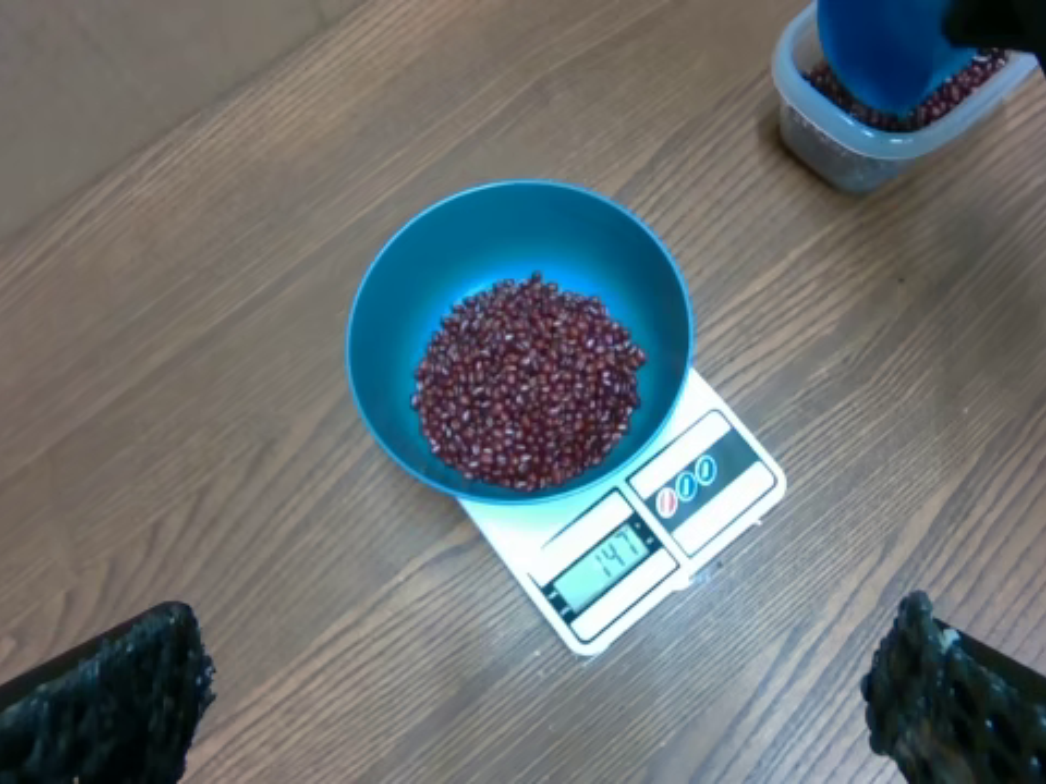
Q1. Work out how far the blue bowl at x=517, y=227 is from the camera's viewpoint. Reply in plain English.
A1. Measured from the camera, the blue bowl at x=517, y=227 is 39.0 cm away.

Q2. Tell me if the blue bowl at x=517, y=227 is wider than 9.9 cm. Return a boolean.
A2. true

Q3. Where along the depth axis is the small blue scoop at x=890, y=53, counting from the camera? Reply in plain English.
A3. The camera sees the small blue scoop at x=890, y=53 at a depth of 37.4 cm.

